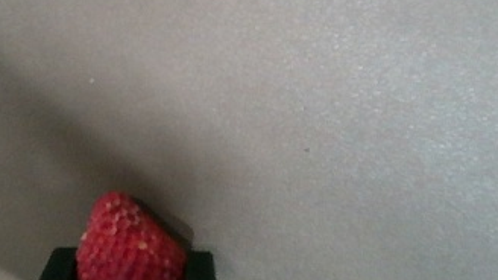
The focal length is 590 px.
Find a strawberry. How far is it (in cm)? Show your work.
Pixel: (129, 260)
Edge pixels: (76, 272), (185, 272)
Size in the image = 185 − 76 = 109 px
Actual size ≈ 2.8 cm
Depth = focal length × actual size / size in the image = 590 × 2.8 / 109 = 15.2 cm
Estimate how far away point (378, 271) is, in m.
0.164
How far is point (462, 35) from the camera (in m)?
0.148
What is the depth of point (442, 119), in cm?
15.3
